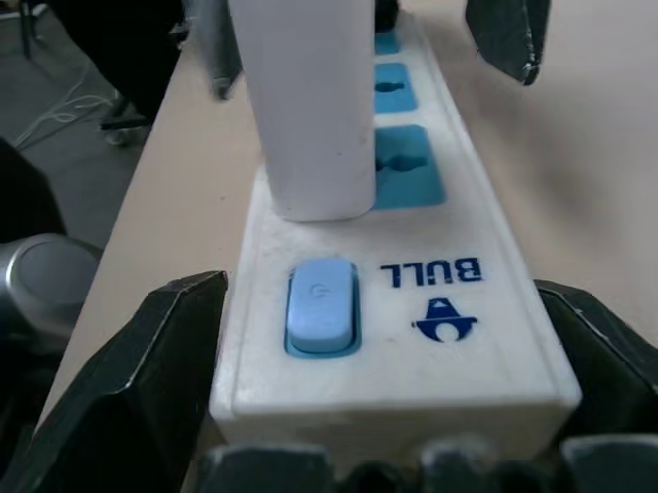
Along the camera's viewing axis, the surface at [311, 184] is 8.2 cm out.
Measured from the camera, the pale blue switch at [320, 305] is 7.1 cm away.
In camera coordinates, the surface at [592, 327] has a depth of 6.8 cm.
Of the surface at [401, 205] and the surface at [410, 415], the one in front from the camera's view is the surface at [410, 415].
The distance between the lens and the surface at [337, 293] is 7.2 cm.
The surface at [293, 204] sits 8.6 cm from the camera.
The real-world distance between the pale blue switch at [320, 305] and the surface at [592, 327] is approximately 4.6 cm.
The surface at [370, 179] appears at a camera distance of 8.4 cm.
